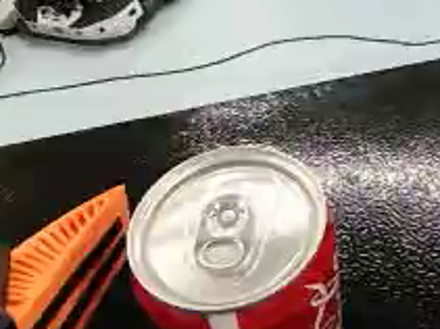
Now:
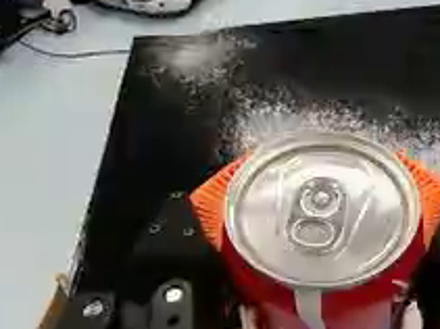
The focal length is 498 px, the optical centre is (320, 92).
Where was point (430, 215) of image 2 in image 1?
moved
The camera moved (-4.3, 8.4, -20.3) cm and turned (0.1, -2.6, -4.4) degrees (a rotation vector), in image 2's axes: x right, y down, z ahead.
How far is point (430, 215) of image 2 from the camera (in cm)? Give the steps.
In image 1: it moved, so can't triangulate
Estimated depth ~ 15.4 cm
